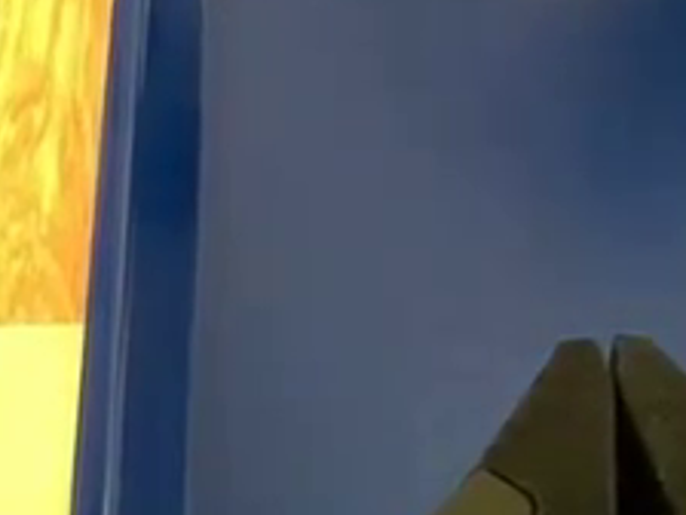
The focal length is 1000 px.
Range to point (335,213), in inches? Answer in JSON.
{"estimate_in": 11.0}
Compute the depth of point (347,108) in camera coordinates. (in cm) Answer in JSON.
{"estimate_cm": 29.4}
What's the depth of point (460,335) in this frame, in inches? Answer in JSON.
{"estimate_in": 10.3}
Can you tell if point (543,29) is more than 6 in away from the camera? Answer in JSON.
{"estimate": true}
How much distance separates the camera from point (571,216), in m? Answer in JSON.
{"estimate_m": 0.277}
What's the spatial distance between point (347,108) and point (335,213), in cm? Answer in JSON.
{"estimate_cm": 3.5}
